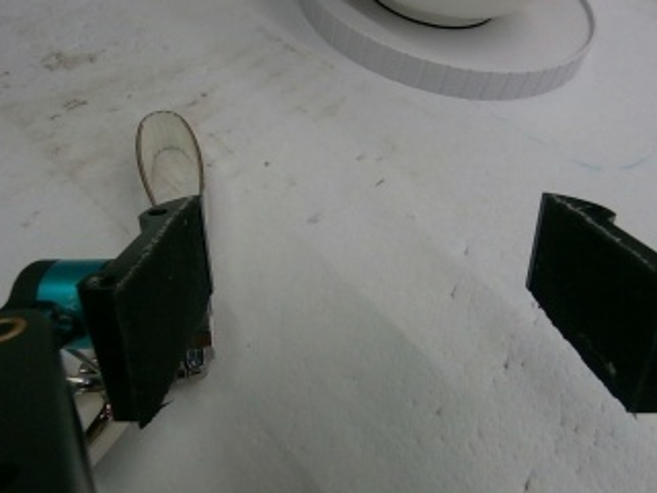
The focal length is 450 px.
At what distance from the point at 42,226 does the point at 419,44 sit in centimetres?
17.7

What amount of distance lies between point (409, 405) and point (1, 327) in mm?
99

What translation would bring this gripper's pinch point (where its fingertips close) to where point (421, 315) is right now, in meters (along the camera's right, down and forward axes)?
(0.020, 0.016, 0.030)

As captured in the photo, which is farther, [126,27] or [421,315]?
[126,27]

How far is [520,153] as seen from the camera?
0.635 feet

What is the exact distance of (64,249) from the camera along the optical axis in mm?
142

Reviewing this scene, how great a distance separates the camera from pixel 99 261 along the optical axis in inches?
3.30

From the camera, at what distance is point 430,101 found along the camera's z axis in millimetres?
207

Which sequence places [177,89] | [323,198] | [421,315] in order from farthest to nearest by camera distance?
[177,89] → [323,198] → [421,315]

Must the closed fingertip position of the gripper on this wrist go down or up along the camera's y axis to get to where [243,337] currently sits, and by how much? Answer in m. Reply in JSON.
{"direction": "down", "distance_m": 0.021}

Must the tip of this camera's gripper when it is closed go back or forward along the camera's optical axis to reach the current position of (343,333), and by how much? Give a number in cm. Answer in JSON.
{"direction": "forward", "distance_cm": 2.4}

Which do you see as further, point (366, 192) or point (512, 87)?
point (512, 87)

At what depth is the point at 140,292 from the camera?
7.5 centimetres

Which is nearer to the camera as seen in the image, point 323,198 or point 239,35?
point 323,198

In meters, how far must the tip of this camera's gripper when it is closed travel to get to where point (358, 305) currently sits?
0.032

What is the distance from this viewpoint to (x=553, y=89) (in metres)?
0.225

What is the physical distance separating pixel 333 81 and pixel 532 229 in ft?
0.363

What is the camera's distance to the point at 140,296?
0.245ft

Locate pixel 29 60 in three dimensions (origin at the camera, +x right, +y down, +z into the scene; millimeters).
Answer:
(-129, -80, 193)

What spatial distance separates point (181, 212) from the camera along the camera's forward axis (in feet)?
0.310

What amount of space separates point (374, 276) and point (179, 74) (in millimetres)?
128

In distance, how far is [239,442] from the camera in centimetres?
11.5

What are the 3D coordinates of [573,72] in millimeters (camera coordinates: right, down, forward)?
(129, -91, 231)

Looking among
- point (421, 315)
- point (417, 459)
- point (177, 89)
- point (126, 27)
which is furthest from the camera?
point (126, 27)

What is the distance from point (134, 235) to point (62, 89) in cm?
8.5

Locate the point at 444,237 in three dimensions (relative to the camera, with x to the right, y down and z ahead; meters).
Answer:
(0.042, -0.003, 0.162)
